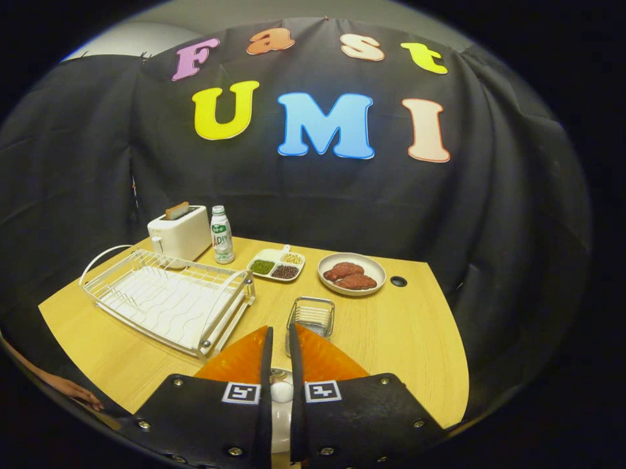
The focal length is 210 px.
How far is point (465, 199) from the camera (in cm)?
55.9
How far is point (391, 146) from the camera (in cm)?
57.5
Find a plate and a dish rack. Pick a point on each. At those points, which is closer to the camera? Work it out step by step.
Plate: pixel (270, 255), depth ≈ 67.2 cm
Dish rack: pixel (181, 303), depth ≈ 43.9 cm
Comparison: 43.9 < 67.2
Closer to the camera: dish rack
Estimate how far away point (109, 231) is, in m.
0.846
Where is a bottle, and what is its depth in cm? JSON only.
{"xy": [222, 230], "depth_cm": 59.1}
